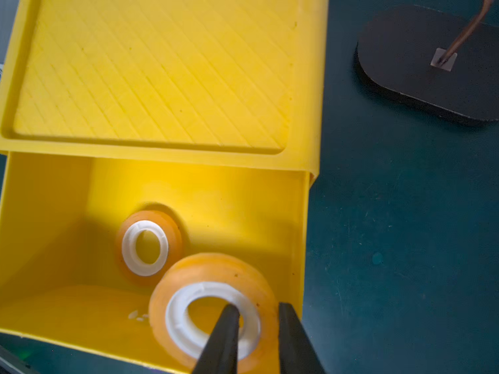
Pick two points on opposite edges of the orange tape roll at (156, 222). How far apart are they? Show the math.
True span ≈ 5.5 cm
Edges: (122, 269), (173, 219)
Apparent span = √((173 − 122)² + (269 − 219)²) = 71 px
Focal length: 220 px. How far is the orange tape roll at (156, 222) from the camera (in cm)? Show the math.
Distance from the camera = focal length × true span / apparent span = 220 × 5.5 / 71 = 17.0 cm
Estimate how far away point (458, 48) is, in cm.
26.6
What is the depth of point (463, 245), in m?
0.277
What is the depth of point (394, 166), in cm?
30.3
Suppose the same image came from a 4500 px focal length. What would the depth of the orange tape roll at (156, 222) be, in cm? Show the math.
Distance from the camera = focal length × true span / apparent span = 4500 × 5.5 / 71 = 348.6 cm
